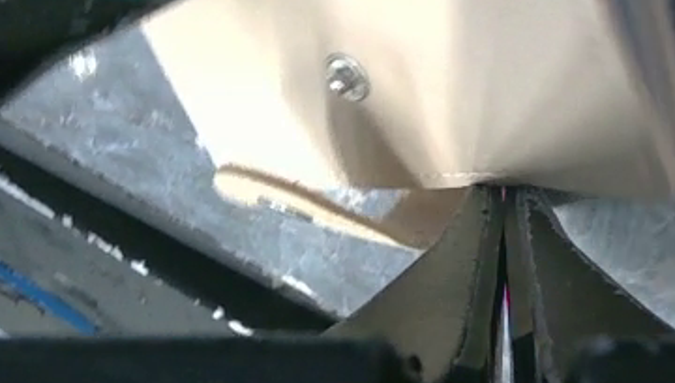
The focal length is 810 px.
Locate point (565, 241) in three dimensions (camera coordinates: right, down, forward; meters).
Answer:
(0.030, 0.007, 0.106)

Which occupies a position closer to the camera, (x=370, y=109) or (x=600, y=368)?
(x=600, y=368)

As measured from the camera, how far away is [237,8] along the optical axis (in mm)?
144

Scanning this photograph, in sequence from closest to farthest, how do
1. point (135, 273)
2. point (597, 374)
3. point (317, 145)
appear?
point (597, 374), point (317, 145), point (135, 273)

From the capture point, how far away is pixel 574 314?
83mm

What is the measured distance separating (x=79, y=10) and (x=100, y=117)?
4.31 inches

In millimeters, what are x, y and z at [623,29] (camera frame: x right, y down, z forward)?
(37, -21, 100)

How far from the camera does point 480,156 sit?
12.7 centimetres

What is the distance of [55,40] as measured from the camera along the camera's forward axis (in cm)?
13.3

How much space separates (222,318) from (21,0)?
159 millimetres

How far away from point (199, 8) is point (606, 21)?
0.261ft

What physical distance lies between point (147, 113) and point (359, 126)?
0.092m

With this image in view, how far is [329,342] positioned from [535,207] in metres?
0.090

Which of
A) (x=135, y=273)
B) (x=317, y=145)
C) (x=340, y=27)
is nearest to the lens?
(x=340, y=27)

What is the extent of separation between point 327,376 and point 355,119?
108mm

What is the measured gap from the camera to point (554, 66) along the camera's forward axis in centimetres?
10.7

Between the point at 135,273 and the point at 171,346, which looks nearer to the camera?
the point at 171,346

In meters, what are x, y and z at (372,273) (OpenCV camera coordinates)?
(0.009, 0.019, 0.200)

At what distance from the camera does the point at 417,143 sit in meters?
0.135

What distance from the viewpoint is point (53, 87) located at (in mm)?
242

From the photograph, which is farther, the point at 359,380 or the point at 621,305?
the point at 621,305

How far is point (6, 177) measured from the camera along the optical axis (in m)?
0.306

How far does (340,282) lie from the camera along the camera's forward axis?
0.693 feet
